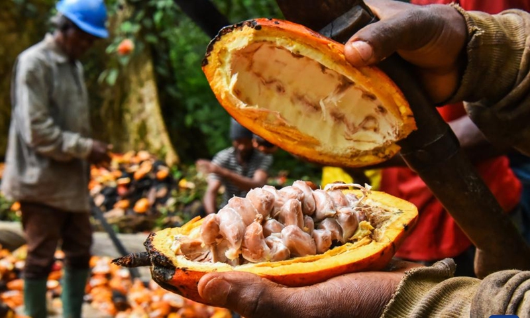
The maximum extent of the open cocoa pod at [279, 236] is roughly 0.218 m.
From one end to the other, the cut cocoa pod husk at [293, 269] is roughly 0.212 m.
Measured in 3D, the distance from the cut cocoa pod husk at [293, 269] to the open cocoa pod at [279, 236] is 0.037 m.
